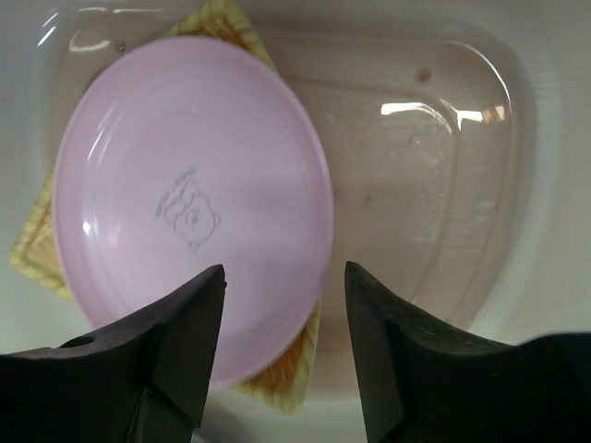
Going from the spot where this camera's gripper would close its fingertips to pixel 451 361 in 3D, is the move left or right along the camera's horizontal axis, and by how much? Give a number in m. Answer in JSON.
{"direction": "right", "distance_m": 0.026}

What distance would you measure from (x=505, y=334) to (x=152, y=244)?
222mm

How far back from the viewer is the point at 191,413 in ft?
0.336

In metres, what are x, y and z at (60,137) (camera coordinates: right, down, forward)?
(-0.174, -0.064, 0.265)

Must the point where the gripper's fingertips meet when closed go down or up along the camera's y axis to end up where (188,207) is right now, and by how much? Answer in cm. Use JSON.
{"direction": "up", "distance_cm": 2.9}

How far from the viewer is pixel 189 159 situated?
202mm

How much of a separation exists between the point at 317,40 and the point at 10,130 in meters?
0.249

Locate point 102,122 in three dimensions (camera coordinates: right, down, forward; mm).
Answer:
(-113, -59, 210)

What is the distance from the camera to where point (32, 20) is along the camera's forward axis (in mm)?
263

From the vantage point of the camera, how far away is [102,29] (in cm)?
24.2

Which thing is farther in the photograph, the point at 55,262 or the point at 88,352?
the point at 55,262

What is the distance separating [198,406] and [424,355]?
0.079m

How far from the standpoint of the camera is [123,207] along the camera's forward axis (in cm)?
21.7

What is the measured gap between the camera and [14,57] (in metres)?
0.272

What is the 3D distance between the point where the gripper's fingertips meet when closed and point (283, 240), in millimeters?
47

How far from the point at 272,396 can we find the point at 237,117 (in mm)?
150

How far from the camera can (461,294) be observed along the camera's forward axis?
226mm

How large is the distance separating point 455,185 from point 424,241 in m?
0.039

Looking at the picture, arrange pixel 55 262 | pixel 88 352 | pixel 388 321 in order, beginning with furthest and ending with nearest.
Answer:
pixel 55 262
pixel 388 321
pixel 88 352

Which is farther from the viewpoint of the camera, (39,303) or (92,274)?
(39,303)

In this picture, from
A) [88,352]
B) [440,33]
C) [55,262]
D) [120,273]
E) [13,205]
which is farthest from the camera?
[13,205]

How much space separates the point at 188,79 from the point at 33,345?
0.277 metres

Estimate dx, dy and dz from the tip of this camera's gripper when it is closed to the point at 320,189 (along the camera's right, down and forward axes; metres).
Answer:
(0.017, -0.036, 0.026)

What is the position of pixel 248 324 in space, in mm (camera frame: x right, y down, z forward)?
(-28, 58, 210)

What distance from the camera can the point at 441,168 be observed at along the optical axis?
0.715ft

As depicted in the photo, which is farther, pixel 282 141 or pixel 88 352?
pixel 282 141

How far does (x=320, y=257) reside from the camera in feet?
0.594
